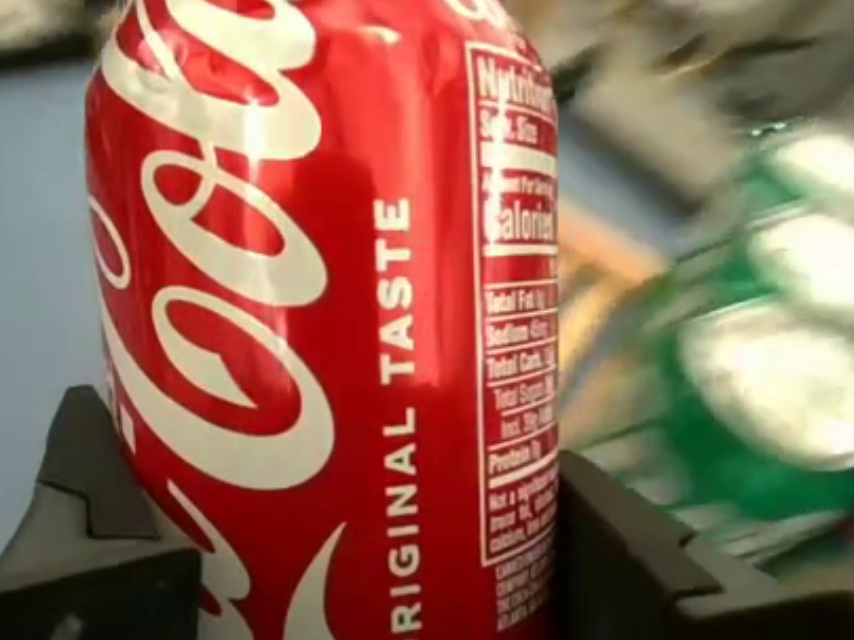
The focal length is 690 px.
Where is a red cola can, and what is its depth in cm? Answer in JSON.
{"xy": [322, 129], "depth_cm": 6.9}
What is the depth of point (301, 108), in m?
0.069
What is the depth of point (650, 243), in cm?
43.5
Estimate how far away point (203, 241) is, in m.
0.071
